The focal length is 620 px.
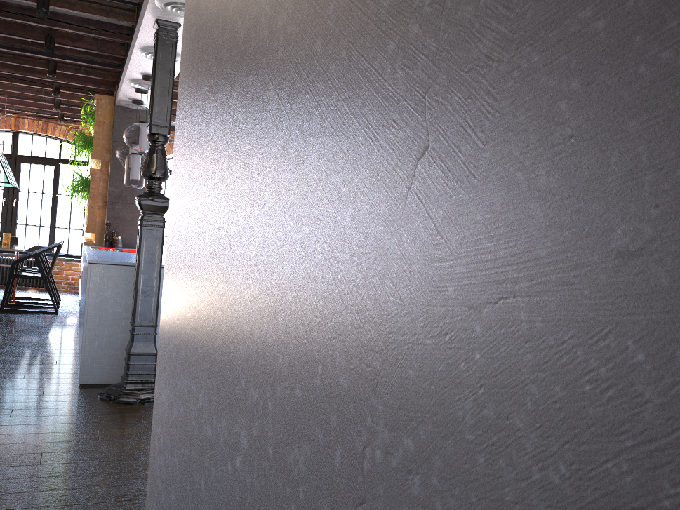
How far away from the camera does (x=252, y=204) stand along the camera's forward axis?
1.15 meters

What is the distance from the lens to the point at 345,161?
2.48 ft

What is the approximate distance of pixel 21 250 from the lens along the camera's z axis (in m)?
6.78

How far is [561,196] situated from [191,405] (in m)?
1.33

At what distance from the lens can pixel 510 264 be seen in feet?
1.50

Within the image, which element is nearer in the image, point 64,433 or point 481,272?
point 481,272

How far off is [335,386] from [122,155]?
6.20m

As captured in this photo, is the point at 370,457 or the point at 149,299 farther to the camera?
the point at 149,299

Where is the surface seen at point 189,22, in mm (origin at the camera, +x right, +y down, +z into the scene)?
(-504, -776, 2078)

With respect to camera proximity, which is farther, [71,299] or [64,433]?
[71,299]

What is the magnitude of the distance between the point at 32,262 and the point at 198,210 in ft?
29.1

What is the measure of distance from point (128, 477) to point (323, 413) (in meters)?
2.26

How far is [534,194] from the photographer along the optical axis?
1.44 ft

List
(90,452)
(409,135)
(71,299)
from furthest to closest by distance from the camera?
(71,299), (90,452), (409,135)

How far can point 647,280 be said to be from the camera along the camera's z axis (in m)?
0.35

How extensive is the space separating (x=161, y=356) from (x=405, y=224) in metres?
1.70

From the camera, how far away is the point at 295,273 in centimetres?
90

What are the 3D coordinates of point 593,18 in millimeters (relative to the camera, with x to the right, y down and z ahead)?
(162, -151, 399)

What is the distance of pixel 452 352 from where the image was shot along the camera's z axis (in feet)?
1.70

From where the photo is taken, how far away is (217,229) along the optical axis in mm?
1425

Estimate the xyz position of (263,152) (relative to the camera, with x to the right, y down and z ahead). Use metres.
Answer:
(-0.14, -0.18, 1.10)

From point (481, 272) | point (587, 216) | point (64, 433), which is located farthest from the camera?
point (64, 433)

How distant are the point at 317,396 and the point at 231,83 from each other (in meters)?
0.85
